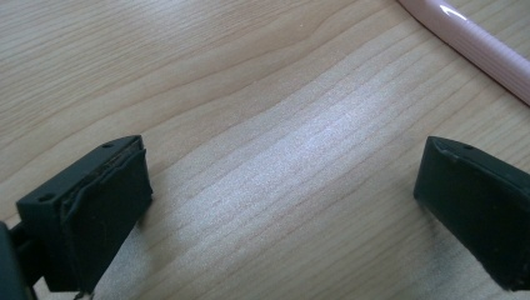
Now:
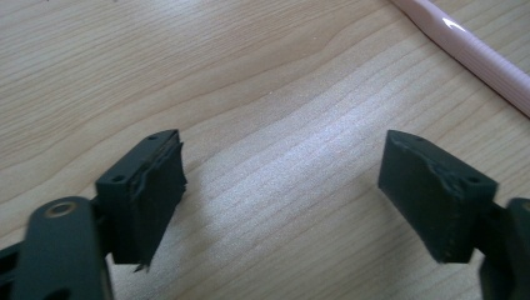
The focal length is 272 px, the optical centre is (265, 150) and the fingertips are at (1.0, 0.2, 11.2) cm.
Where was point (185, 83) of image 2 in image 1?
[162, 73]
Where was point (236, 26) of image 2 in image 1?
[217, 14]
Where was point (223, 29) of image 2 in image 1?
[203, 16]
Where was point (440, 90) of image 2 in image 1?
[435, 78]
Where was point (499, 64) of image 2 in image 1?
[496, 48]
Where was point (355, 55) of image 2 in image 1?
[344, 42]
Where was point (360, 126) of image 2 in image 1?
[351, 116]
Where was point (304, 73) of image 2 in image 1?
[290, 61]
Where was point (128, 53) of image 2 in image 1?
[99, 42]
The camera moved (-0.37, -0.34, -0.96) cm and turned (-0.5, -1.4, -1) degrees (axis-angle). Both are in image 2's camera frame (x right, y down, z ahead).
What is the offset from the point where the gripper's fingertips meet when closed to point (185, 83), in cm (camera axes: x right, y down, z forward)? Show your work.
In image 1: (162, 73)
Lens distortion: small
With the camera's turn undone = (162, 73) rotated by (0.5, 1.4, 1) degrees = (171, 69)
Shift in x = 171 - 185 = -14 px
Pixels from centre = 171 - 265 = -94 px
Depth = (focal length × move right - pixels from centre × move ahead) / shift = (272 × (-0.37) - (-94) × (-0.96)) / (-14) = (-100.64 - 90.24) / (-14) = -190.88 / (-14) = 13.6 cm
Right of the camera = (x - centre x) × depth / focal length = (185 - 265) × 13.6 / 272 = -4.0 cm
Down from the camera = (y - centre y) × depth / focal length = (83 - 150) × 13.6 / 272 = -3.3 cm
From the fingertips = (right, down, depth) - fingertips = (-4.0, -3.3, 13.6) - (1.0, 0.2, 11.2) = (-5.0, -3.5, 2.4) cm
Between the fingers? no
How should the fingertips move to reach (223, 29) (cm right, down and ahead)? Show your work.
In image 1: (203, 16)
Lens distortion: small
With the camera's turn undone = (203, 16) rotated by (0.5, 1.4, 1) degrees = (212, 13)
Shift in y = 13 - 29 = -16 px
Pixels from centre = 13 - 150 = -137 px
Depth = (focal length × move down - pixels from centre × move ahead) / shift = (272 × (-0.34) - (-137) × (-0.96)) / (-16) = (-92.48 - 131.52) / (-16) = -224 / (-16) = 14.0 cm
Right of the camera = (x - centre x) × depth / focal length = (223 - 265) × 14.0 / 272 = -2.2 cm
Down from the camera = (y - centre y) × depth / focal length = (29 - 150) × 14.0 / 272 = -6.2 cm
From the fingertips = (right, down, depth) - fingertips = (-2.2, -6.2, 14.0) - (1.0, 0.2, 11.2) = (-3.2, -6.4, 2.8) cm
Between the fingers? no
